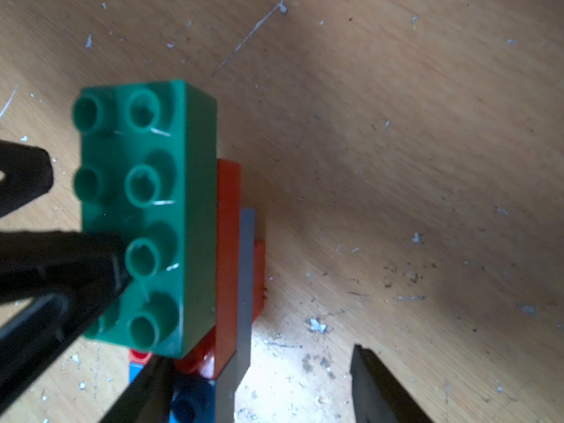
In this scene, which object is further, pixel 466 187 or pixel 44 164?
pixel 466 187

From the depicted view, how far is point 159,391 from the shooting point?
0.085 metres

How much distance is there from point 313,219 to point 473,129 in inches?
2.81

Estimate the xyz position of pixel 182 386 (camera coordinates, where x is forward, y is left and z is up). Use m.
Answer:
(0.092, 0.030, -0.049)

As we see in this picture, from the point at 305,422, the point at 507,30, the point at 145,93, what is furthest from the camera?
the point at 305,422

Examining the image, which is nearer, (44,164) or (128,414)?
(128,414)

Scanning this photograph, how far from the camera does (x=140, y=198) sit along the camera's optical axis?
0.071 m

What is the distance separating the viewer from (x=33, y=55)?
0.544 feet

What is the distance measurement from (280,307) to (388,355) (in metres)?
0.049

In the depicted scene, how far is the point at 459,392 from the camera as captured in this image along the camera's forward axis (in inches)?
5.28

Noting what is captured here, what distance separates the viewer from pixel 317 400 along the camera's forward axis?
14.5cm

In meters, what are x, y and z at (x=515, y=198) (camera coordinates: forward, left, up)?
(0.127, -0.089, 0.005)

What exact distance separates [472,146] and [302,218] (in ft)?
0.237

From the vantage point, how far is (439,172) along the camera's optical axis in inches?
5.15

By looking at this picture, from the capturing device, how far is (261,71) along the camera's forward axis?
0.141 meters

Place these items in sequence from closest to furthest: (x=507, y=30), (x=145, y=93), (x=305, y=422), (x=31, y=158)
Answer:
(x=145, y=93) → (x=31, y=158) → (x=507, y=30) → (x=305, y=422)

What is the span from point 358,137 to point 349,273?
5.6 cm

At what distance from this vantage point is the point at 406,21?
0.130 m

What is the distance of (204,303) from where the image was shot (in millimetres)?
85

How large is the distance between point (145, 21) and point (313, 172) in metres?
0.117

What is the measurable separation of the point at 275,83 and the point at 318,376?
126 millimetres

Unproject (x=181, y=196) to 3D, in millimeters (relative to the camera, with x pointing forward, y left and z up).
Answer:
(73, 25, 4)

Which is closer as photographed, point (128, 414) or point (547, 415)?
point (128, 414)
